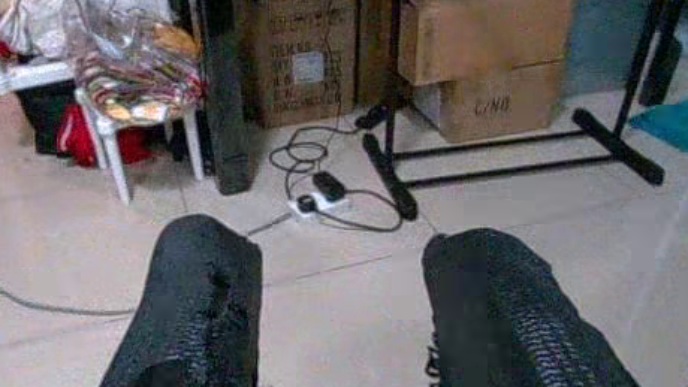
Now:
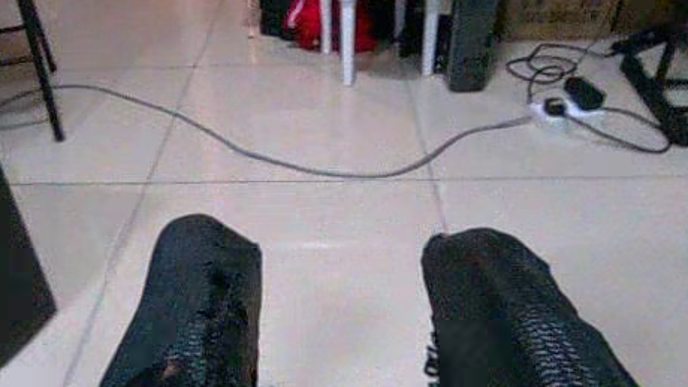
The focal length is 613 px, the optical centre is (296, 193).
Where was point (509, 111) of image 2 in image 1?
[273, 209]
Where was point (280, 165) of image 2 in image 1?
[66, 311]
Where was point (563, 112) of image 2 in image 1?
[313, 208]
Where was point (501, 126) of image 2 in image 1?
[268, 226]
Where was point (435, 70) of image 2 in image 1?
[206, 174]
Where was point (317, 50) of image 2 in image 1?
[94, 166]
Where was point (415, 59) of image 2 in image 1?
[187, 163]
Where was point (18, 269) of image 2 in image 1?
out of view
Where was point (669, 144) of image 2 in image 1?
[400, 220]
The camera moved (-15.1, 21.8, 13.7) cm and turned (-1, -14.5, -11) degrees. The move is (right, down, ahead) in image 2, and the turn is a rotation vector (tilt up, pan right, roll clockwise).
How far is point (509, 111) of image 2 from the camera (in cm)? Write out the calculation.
Same point in image 1: (273, 209)
Lens distortion: small
With the camera's turn undone = (273, 209) rotated by (1, 14.5, 11) degrees = (428, 209)
Parallax in y = 209 - 111 = 98 px
Pixels from centre = 209 - 193 = 16 px
Depth = (focal length * move down - pixels from centre * move ahead) / parallax = (613 * 21.8 - 16 * 13.7) / 98 = (13363.4 - 219.2) / 98 = 13144.2 / 98 = 134.1 cm
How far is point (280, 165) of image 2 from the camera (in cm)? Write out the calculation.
Same point in image 1: (66, 311)
Lens distortion: small
With the camera's turn undone = (66, 311) rotated by (1, 14.5, 11) degrees = (215, 264)
Parallax in y = 264 - 165 = 99 px
Pixels from centre = 264 - 193 = 71 px
Depth = (focal length * move down - pixels from centre * move ahead) / parallax = (613 * 21.8 - 71 * 13.7) / 99 = (13363.4 - 972.7) / 99 = 12390.7 / 99 = 125.2 cm
